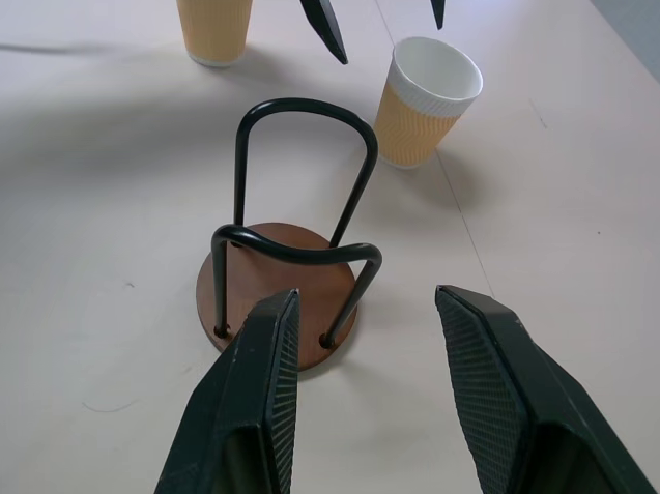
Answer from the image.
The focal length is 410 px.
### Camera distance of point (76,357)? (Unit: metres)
approx. 0.225 metres

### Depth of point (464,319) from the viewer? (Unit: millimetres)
approx. 83 millimetres

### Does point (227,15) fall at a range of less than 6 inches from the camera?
nope

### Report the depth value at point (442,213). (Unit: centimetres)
approx. 35.6 centimetres

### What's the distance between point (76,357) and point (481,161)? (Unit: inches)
approx. 14.6 inches

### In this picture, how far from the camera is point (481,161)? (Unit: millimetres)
approx. 403 millimetres

